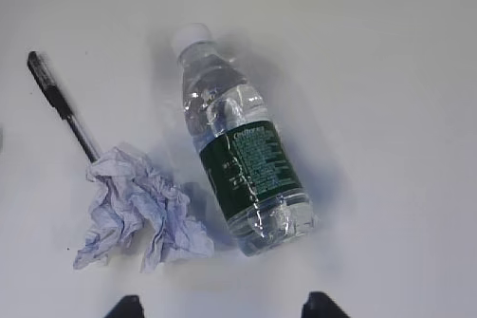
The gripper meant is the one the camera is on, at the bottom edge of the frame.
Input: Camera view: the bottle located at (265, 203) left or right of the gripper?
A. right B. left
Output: A. right
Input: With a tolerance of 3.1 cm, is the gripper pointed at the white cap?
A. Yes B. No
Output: B. No
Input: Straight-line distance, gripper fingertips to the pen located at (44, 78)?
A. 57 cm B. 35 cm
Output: B. 35 cm
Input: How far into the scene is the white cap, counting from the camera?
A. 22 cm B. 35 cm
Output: B. 35 cm
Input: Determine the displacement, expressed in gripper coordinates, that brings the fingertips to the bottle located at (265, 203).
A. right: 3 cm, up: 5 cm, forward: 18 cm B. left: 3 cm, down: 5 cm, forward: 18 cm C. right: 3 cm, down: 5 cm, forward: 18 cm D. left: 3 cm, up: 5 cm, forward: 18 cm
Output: C. right: 3 cm, down: 5 cm, forward: 18 cm
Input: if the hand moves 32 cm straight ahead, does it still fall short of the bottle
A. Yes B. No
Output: B. No
